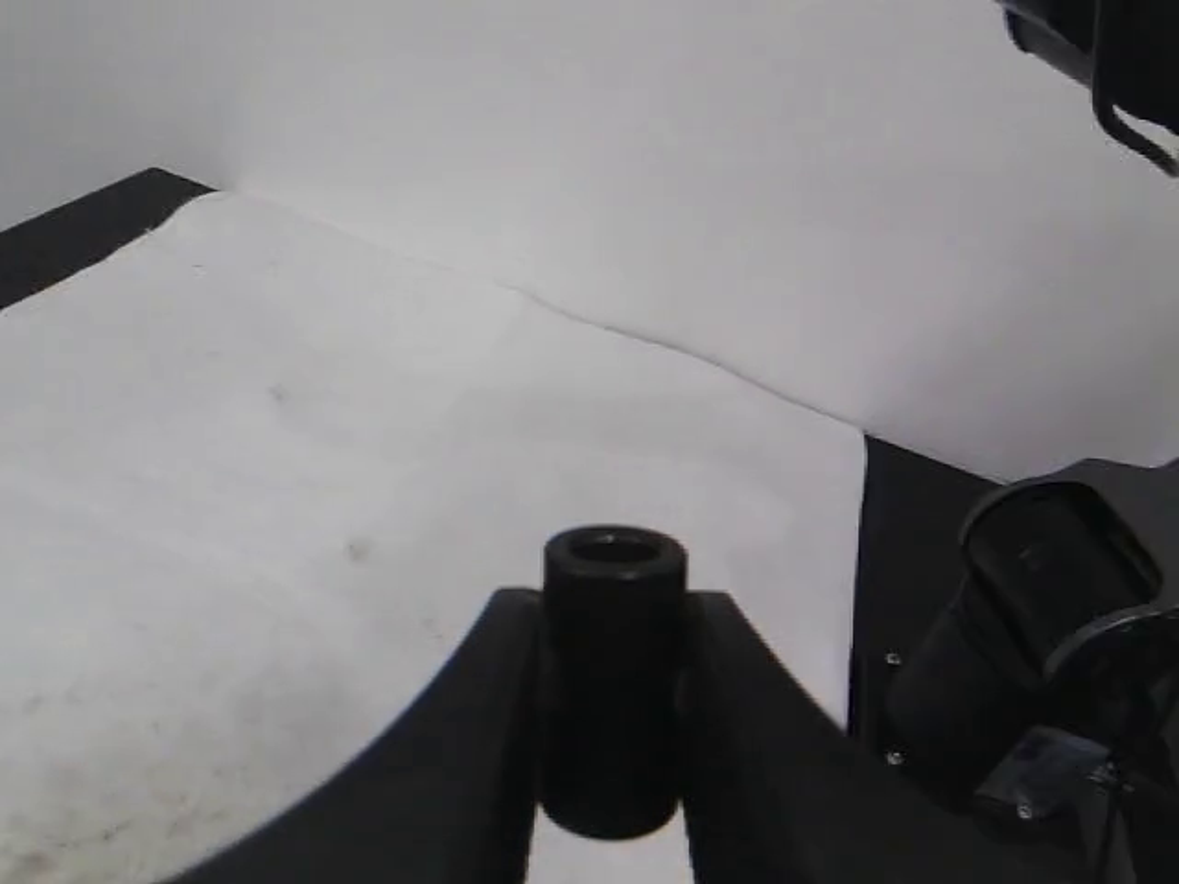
In the real world, how wide is the black sleeve?
Answer: My estimate is 1.5 cm.
Give me a length estimate for the black sleeve.
Answer: My estimate is 3.5 cm.
Which is nearer to us in this shot, the white cloth or the black sleeve?
Answer: It looks like the black sleeve is nearer.
